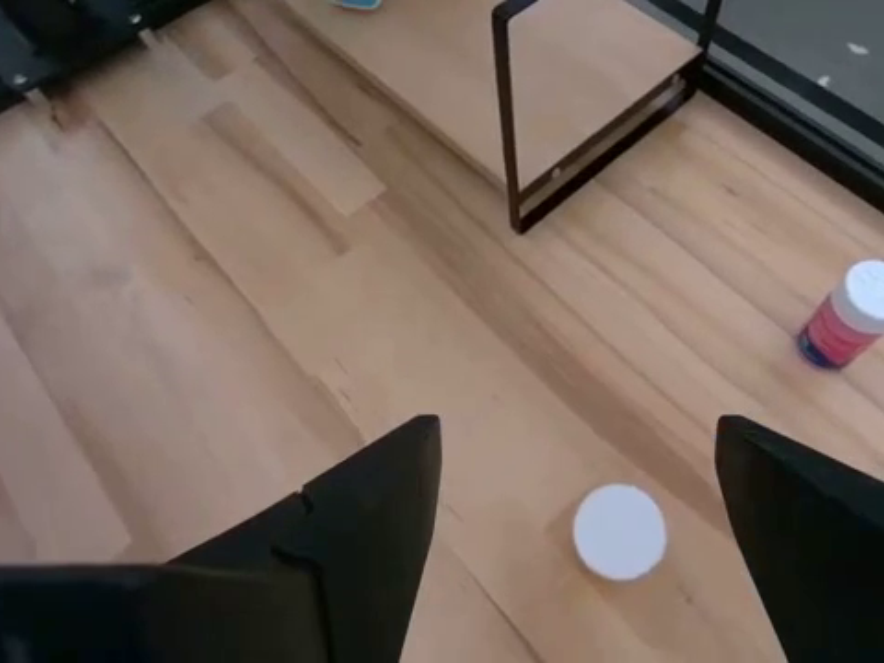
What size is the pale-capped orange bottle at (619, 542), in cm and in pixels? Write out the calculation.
Real size ≈ 4.6 cm
Edge pixels: (619, 483), (619, 581)
Size in pixels = 581 − 483 = 98 px
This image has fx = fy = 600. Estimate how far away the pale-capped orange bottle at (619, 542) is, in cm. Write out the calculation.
Depth = focal length × real size ÷ size in pixels = 600 × 4.6 ÷ 98 = 28.2 cm
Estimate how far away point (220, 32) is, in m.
0.561
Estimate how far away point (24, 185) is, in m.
0.488
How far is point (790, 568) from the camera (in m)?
0.083
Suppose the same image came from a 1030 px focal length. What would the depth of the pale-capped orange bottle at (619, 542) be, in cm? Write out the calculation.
Depth = focal length × real size ÷ size in pixels = 1030 × 4.6 ÷ 98 = 48.3 cm
